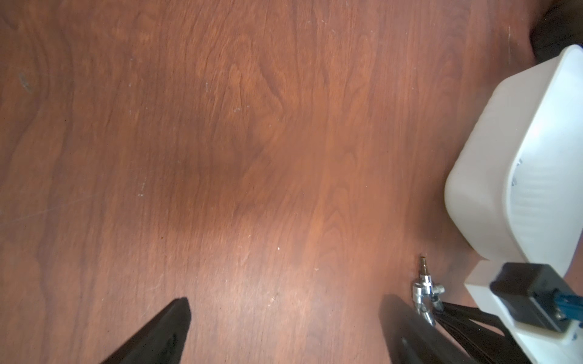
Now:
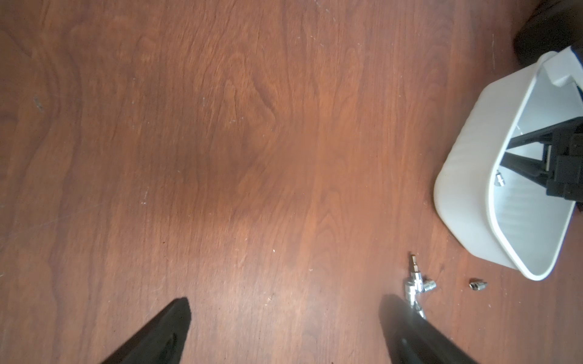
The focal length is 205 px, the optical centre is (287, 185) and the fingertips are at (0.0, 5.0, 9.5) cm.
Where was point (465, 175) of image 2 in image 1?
[479, 173]
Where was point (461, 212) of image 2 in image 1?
[472, 212]
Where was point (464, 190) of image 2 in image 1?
[477, 189]
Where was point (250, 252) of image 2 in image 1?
[254, 250]
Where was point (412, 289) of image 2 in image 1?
[419, 291]
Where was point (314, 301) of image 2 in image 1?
[319, 301]
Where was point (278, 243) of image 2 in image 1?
[283, 241]
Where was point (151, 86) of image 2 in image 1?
[149, 68]
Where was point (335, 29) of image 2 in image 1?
[348, 15]
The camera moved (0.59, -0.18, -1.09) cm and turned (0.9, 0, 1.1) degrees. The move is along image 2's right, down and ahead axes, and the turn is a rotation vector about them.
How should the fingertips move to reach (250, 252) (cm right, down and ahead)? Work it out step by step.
Same point in image 1: (254, 250)
Lens distortion: small
Without the rotation = (254, 250) rotated by (-0.9, 0, -1.1) degrees = (255, 254)
Parallax in x = 255 - 250 = 5 px, too small to triangulate
Depth ≈ 17.9 cm
Right of the camera ≈ -3.2 cm
Down from the camera ≈ 5.5 cm
Offset = (right, down, depth) - fingertips = (-3.2, 5.5, 17.9) - (0.0, 5.0, 9.5) = (-3.2, 0.5, 8.4) cm
Would the fingertips close on that exact spot? no
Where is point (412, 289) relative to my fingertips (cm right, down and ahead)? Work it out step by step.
Same point in image 1: (419, 291)
Lens distortion: small, but non-square pixels can throw off triangulation
Depth ≈ 24.4 cm
Right of the camera ≈ 14.9 cm
Down from the camera ≈ 11.6 cm
Offset = (right, down, depth) - fingertips = (14.9, 11.6, 24.4) - (0.0, 5.0, 9.5) = (14.9, 6.6, 14.9) cm
Would the fingertips close on that exact spot? no
